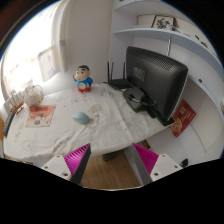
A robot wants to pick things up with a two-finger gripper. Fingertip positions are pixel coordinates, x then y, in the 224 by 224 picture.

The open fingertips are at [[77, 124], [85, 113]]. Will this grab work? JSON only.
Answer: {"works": true}

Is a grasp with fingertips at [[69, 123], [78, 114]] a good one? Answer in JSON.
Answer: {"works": false, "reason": "slips"}

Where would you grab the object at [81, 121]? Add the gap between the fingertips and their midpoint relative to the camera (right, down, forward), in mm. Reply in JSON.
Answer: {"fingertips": [[80, 124], [87, 114]], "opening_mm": 81, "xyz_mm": [-156, 42, 467]}

